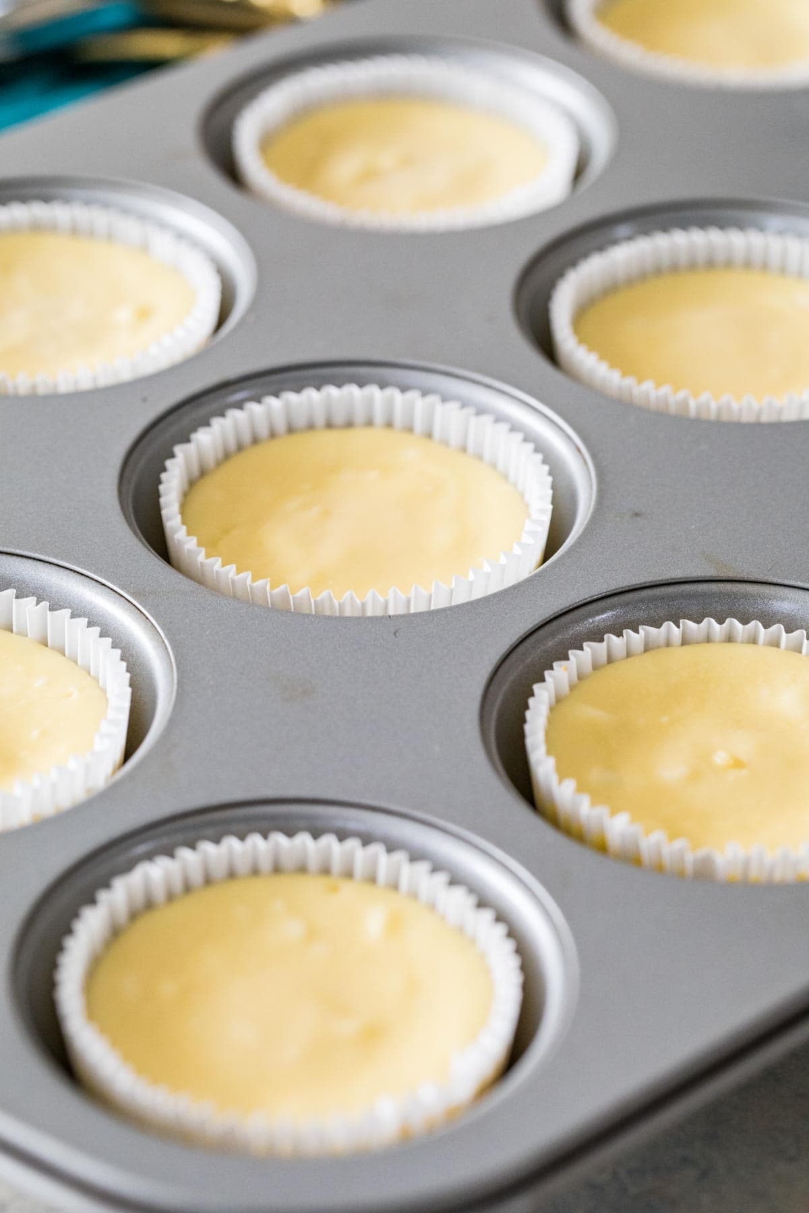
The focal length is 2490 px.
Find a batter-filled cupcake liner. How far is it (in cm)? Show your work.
Location: (267, 861)
Edge pixels: (56, 985), (518, 1003)
Apparent span = √((518 - 56)² + (1003 - 985)²) = 462 px
Actual span ≈ 6.5 cm
Depth = focal length · actual span / apparent span = 2490 · 6.5 / 462 = 35.0 cm
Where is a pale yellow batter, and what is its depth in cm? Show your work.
Location: (290, 994)
Edge pixels: (90, 994), (490, 994)
Apparent span = 490 - 90 = 400 px
Actual span ≈ 5.8 cm
Depth = focal length · actual span / apparent span = 2490 · 5.8 / 400 = 36.1 cm
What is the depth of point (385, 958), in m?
0.37
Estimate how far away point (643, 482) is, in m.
0.44
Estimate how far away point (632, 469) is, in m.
0.44
